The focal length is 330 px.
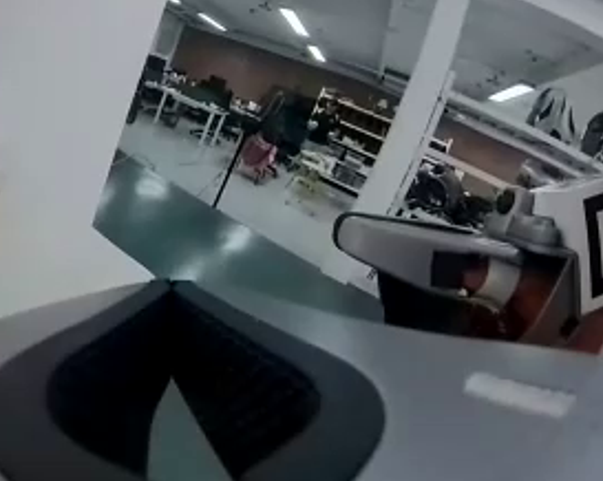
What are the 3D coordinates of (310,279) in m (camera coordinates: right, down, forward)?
(0.064, 0.274, 2.569)

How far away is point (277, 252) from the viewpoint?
8.711ft

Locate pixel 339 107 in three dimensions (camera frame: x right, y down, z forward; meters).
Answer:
(0.601, -1.804, 4.607)

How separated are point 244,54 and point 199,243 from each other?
345.5 cm

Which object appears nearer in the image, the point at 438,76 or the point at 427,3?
the point at 438,76

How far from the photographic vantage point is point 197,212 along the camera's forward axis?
2513 mm

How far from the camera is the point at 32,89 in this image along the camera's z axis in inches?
18.10

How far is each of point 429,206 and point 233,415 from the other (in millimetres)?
2772

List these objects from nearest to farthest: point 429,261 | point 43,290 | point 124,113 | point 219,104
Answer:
1. point 429,261
2. point 43,290
3. point 124,113
4. point 219,104

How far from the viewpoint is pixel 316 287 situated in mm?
2489

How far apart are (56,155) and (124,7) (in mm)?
415

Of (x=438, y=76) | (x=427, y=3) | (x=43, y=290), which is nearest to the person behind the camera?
(x=43, y=290)

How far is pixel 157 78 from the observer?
372.6 cm

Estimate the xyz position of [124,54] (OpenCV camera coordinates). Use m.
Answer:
(-0.429, -0.466, 0.671)

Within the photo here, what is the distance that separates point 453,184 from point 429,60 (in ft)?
3.259

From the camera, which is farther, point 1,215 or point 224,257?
point 224,257

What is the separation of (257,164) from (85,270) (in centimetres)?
455.6

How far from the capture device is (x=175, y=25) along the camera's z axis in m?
3.442

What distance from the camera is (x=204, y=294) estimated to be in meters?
0.106

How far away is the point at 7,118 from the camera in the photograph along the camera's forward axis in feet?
1.447

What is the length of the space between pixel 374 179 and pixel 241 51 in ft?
10.425

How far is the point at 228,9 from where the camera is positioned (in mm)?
3488

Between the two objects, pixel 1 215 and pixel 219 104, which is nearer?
pixel 1 215
